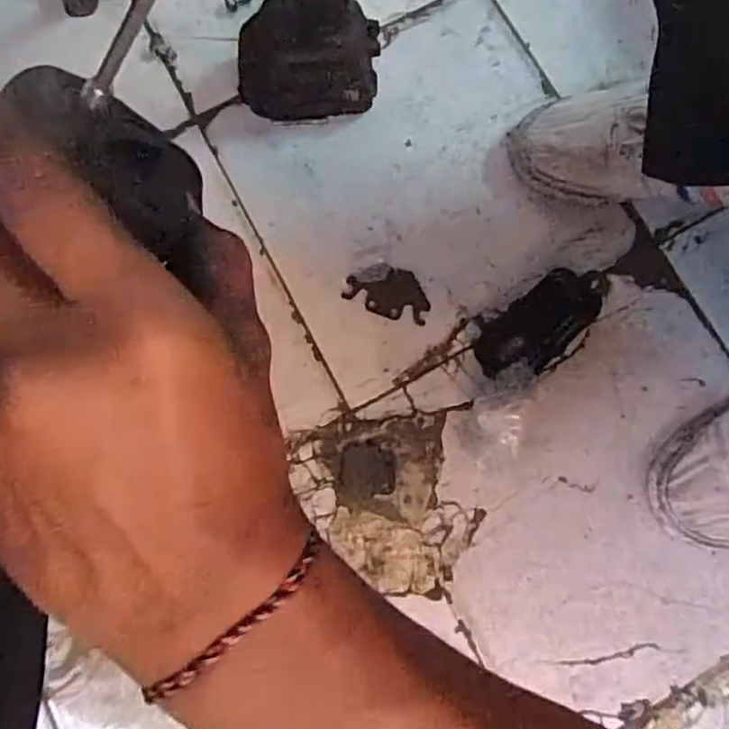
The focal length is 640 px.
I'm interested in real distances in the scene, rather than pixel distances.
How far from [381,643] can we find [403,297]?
1.268ft

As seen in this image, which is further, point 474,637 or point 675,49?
point 474,637

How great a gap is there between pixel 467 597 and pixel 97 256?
1.468 feet

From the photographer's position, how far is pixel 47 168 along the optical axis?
0.149 metres

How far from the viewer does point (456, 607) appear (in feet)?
1.701

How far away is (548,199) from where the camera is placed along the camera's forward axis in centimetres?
54.6

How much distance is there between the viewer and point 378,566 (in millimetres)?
519

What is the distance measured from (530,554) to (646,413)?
14.9 centimetres

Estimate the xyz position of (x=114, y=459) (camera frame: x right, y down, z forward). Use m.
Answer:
(-0.056, 0.021, 0.149)

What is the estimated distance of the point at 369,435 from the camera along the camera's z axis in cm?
52.7

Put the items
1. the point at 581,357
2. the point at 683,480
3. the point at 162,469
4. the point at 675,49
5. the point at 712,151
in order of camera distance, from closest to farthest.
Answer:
1. the point at 162,469
2. the point at 675,49
3. the point at 712,151
4. the point at 683,480
5. the point at 581,357

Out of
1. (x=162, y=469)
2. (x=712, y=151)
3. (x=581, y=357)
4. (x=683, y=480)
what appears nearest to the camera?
(x=162, y=469)

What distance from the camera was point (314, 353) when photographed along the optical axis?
0.538 metres

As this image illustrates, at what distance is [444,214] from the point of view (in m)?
0.550

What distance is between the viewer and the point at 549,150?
1.672ft

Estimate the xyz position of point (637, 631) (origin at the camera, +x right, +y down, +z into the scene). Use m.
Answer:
(0.211, 0.203, 0.508)

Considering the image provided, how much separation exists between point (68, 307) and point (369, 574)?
1.365 feet

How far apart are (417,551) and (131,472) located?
1.311ft

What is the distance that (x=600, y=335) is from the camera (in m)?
0.536

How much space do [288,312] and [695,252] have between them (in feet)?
1.163

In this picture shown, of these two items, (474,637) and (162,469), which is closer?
(162,469)

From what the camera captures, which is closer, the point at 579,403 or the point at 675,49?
the point at 675,49

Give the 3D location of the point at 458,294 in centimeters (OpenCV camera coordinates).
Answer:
(8.1, -6.1, 54.0)
